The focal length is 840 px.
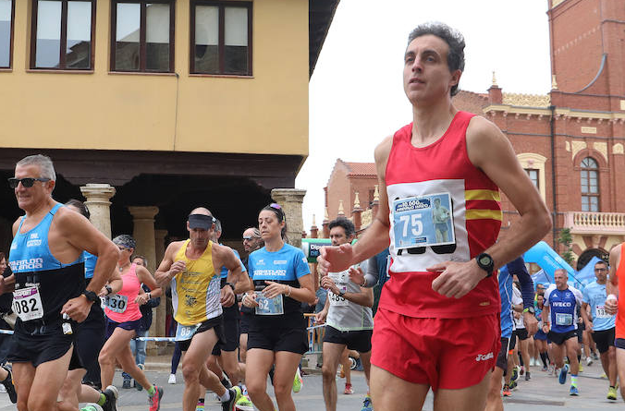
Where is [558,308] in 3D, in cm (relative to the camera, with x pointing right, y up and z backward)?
(482, -206, -1695)

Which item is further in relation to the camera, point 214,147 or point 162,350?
point 162,350

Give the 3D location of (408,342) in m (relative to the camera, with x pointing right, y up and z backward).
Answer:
(0.37, -0.54, -3.29)

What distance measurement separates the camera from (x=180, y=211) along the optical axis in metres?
26.0

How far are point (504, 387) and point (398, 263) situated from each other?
11.0 metres

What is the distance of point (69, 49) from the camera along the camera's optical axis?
1831 cm

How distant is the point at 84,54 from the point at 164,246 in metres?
10.1

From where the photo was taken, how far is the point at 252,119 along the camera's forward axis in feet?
59.7

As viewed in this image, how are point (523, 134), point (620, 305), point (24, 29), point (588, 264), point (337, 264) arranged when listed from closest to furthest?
point (337, 264) < point (620, 305) < point (24, 29) < point (588, 264) < point (523, 134)

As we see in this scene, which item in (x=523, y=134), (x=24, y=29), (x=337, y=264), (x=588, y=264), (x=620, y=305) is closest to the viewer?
(x=337, y=264)

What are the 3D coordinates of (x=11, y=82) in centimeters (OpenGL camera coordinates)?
(-651, 267, -1775)

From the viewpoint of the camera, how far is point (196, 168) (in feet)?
60.0

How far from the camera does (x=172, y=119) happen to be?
59.4ft

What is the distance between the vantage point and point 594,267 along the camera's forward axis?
61.1 ft

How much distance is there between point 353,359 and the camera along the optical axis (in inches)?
752

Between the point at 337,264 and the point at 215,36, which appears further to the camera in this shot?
the point at 215,36

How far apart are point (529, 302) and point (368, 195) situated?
6464cm

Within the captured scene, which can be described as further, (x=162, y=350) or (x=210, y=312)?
(x=162, y=350)

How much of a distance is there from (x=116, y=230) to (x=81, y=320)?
23.1 meters

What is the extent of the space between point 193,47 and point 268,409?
42.3 ft

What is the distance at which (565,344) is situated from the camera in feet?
54.6

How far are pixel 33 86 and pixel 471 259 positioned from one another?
16.2 metres

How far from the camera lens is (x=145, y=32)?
18648mm
